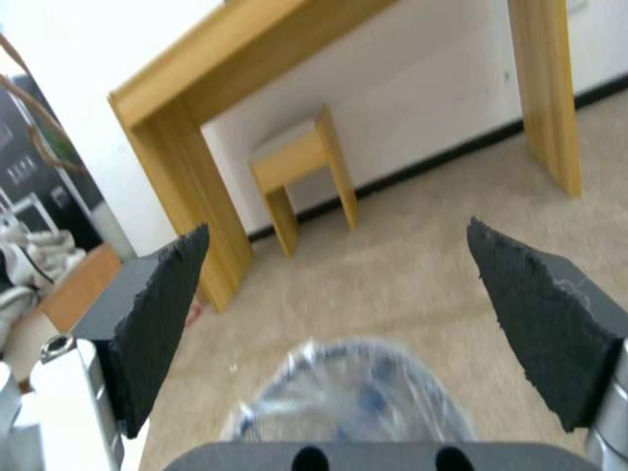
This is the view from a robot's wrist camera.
[request] For this photo, is the spot at pixel column 112, row 140 or the spot at pixel column 428, row 136 closer to the camera?
[reply] the spot at pixel column 428, row 136
